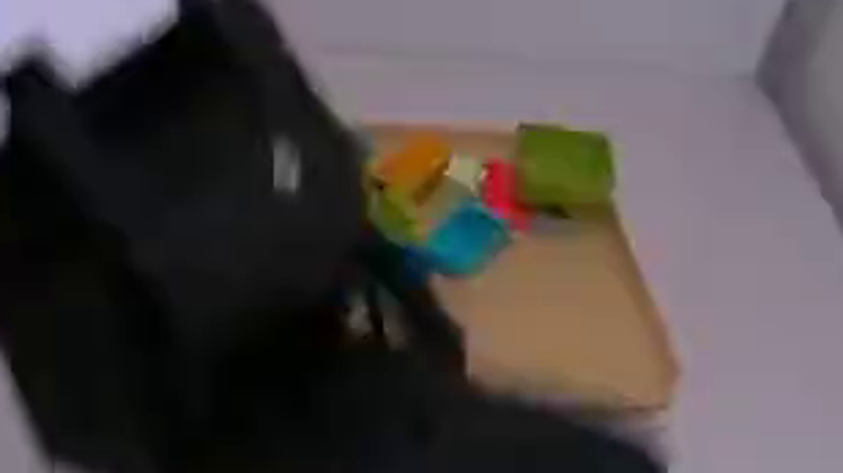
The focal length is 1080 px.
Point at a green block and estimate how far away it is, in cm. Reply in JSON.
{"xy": [562, 162], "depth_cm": 72.0}
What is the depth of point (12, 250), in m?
0.20
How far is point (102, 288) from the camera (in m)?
0.20
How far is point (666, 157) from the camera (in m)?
0.81
